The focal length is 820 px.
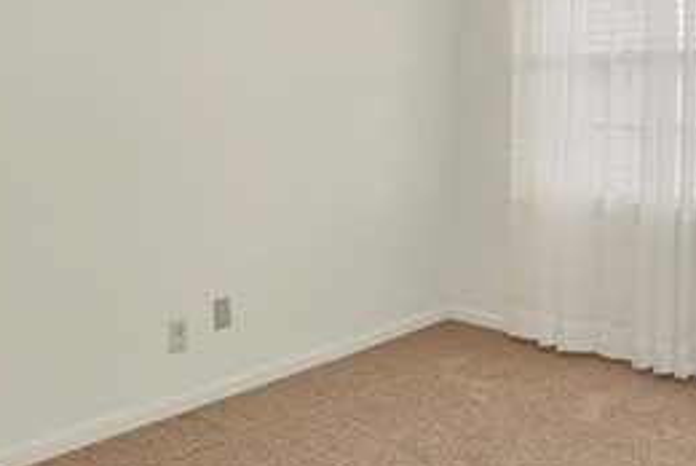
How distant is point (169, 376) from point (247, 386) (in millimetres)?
359

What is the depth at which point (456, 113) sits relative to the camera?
4143mm

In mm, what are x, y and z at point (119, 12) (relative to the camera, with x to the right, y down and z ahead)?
(-769, -759, 2794)

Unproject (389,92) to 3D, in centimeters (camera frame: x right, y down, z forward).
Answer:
(20, -67, 382)

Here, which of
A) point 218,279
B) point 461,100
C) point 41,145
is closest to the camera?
point 41,145

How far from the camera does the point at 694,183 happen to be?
3233mm

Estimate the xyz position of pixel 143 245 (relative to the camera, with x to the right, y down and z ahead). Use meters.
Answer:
(-0.70, 0.02, 3.00)

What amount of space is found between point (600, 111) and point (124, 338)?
2142 mm

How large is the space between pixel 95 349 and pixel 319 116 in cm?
128

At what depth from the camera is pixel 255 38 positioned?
10.6ft

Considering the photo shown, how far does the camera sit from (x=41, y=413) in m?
2.83

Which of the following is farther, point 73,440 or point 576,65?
point 576,65

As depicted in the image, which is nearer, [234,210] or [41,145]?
[41,145]

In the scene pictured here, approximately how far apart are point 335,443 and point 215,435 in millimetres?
422

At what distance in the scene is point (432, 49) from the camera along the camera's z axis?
400 centimetres

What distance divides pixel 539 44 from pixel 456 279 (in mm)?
1316

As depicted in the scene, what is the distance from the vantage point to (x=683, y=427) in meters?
2.91

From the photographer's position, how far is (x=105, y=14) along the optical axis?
2.76 metres

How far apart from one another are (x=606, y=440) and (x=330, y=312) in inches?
52.9

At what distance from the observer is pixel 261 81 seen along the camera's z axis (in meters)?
3.27

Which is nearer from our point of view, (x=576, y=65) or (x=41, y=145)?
(x=41, y=145)

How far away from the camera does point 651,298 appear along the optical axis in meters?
3.41

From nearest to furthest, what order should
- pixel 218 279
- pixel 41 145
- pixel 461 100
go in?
1. pixel 41 145
2. pixel 218 279
3. pixel 461 100
